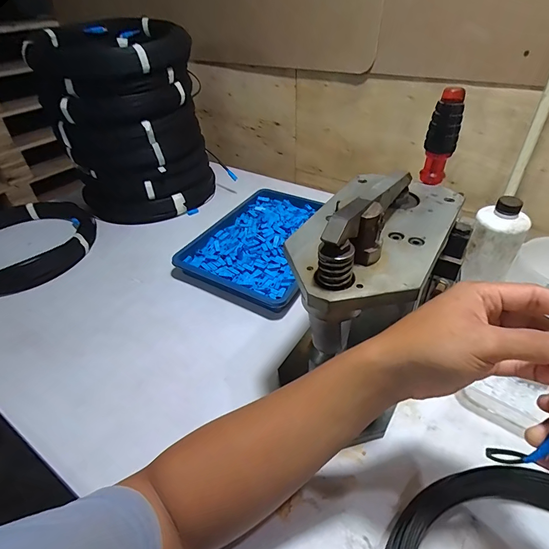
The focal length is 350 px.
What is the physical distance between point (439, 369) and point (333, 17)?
2.674 feet

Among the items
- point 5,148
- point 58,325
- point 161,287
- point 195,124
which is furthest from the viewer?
point 5,148

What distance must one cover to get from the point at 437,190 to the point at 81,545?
464 mm

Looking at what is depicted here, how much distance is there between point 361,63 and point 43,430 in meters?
0.87

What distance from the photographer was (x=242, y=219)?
29.33 inches

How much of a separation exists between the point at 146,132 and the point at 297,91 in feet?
1.39

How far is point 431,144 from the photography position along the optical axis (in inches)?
16.48

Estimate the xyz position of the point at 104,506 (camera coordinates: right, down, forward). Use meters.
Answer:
(-0.124, 0.169, 0.257)

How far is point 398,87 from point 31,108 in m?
1.05

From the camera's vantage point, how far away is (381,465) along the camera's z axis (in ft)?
1.30

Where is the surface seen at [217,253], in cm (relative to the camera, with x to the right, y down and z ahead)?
(-10.9, -4.0, 68.0)

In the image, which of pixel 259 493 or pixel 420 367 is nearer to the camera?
pixel 420 367

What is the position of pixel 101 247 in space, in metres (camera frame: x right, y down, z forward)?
(-0.350, -0.055, 0.717)

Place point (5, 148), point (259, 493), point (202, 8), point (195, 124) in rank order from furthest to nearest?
point (5, 148)
point (202, 8)
point (195, 124)
point (259, 493)

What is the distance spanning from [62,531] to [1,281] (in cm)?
53.2

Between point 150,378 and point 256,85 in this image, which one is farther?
point 256,85

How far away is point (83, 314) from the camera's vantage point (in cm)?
58.4

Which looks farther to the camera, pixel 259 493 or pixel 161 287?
pixel 161 287

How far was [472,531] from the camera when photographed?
347mm

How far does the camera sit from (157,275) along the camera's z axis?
0.67 metres

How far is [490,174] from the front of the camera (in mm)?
770

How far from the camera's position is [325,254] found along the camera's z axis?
287 mm

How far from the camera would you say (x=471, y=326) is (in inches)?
9.35
